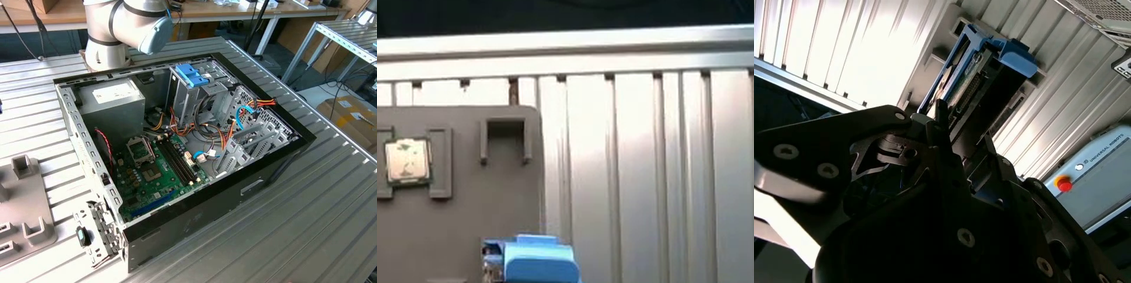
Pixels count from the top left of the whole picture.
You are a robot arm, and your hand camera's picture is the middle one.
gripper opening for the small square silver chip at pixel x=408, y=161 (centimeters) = 3.4
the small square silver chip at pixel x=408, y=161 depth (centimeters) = 43.9
